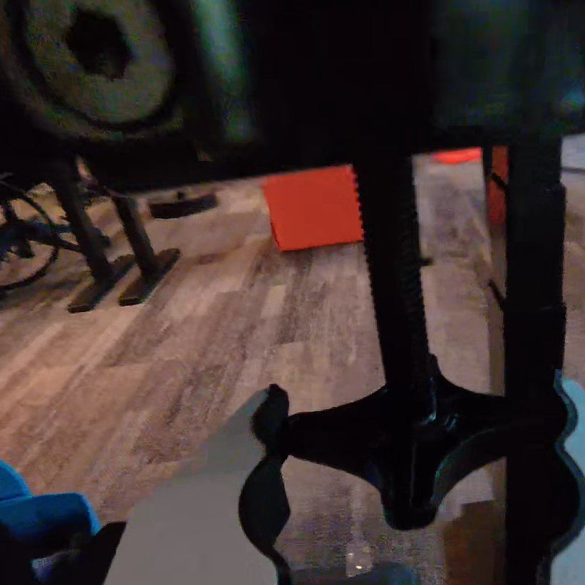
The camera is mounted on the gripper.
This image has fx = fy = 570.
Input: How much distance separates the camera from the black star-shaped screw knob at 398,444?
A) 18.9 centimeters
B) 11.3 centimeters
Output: B)
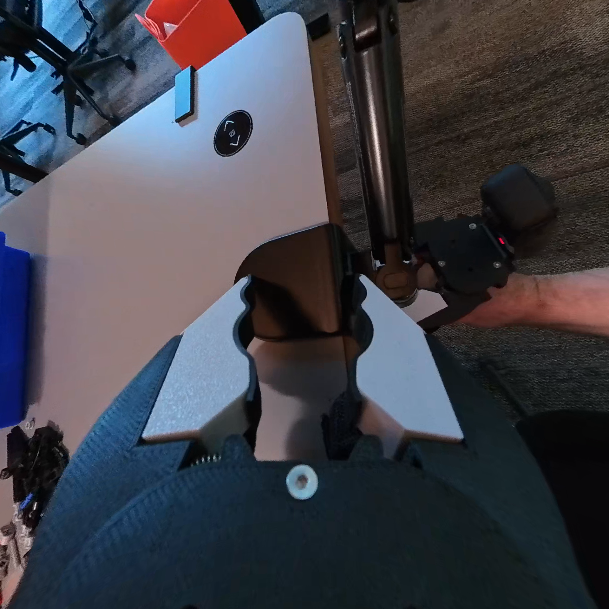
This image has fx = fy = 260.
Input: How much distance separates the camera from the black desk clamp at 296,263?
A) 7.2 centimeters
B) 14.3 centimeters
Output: B)
